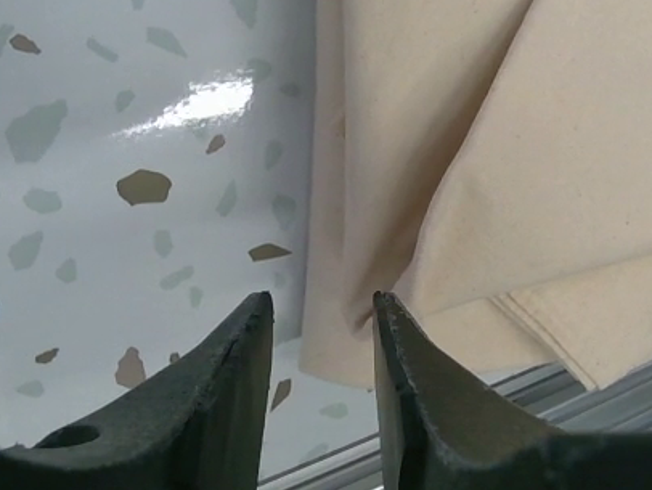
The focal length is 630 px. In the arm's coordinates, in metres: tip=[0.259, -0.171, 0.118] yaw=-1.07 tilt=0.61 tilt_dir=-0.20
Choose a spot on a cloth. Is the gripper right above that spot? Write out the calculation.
Cloth: pixel (575, 111)
Spot straight below the gripper: (217, 160)
Gap right in the picture ≈ 0.113 m
Gap up in the picture ≈ 0.024 m
Picture right, in the arm's axes = (cos(yaw), sin(yaw)) = (cos(-1.07), sin(-1.07)) = (0.480, -0.877)
Picture up, in the arm's axes = (-sin(yaw), cos(yaw)) = (0.877, 0.480)
Move = gap right * picture right + gap up * picture up = 0.113 * (0.480, -0.877) + 0.024 * (0.877, 0.480) = (0.075, -0.088) m
Goal = tip + move = (0.259, -0.171) + (0.075, -0.088) = (0.334, -0.259) m
Length of the move = sqrt(0.075^2 + (-0.088)^2) = 0.116 m
Lined up (within 0.02 m)? 0.116 >= 0.02, so no
